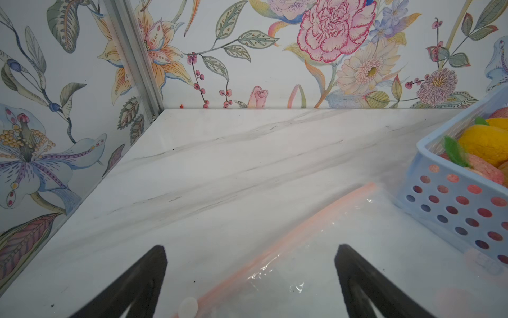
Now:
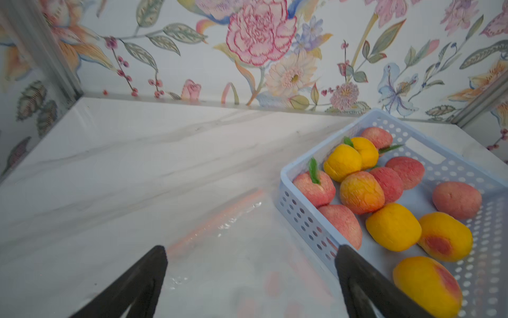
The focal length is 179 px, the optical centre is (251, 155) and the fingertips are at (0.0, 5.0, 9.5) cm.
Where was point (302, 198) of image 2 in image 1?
[474, 174]
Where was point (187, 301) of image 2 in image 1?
out of view
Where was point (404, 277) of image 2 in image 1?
out of view
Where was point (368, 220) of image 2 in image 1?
out of view
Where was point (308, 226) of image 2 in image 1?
[489, 215]
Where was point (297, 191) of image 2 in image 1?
[460, 168]
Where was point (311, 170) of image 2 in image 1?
[449, 151]
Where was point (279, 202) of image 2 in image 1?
[405, 196]
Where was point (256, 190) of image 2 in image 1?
[362, 185]
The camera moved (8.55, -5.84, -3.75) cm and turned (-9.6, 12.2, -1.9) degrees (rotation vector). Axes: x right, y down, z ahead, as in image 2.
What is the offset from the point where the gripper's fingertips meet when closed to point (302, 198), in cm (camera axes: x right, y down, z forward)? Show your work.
Same point in image 1: (474, 174)
Lens distortion: small
With the camera's turn undone = (474, 174) rotated by (9.6, -12.2, 1.9) degrees = (395, 148)
Shift in x = 395 - 302 = 93 px
Pixels from centre = 395 - 251 = 144 px
Depth = (focal length · move right - pixels from centre · move ahead) / shift = (179 · 8.55 - 144 · (-3.75)) / 93 = (1530.45 - (-540)) / 93 = 2070.45 / 93 = 22.3 cm
Right of the camera ≈ 6.4 cm
Down from the camera ≈ 5.1 cm
Offset = (right, down, depth) - fingertips = (6.4, 5.1, 22.3) - (0.0, 5.0, 9.5) = (6.4, 0.1, 12.8) cm
If I closed now, would that point be between the fingertips? no
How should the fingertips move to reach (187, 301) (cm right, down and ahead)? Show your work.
Same point in image 1: out of view, so can't triangulate
Estimated depth ≈ 20.6 cm
Right of the camera ≈ -7.4 cm
Down from the camera ≈ 15.8 cm
Offset = (right, down, depth) - fingertips = (-7.4, 15.8, 20.6) - (0.0, 5.0, 9.5) = (-7.4, 10.8, 11.1) cm
If I closed now, would that point be between the fingertips? no
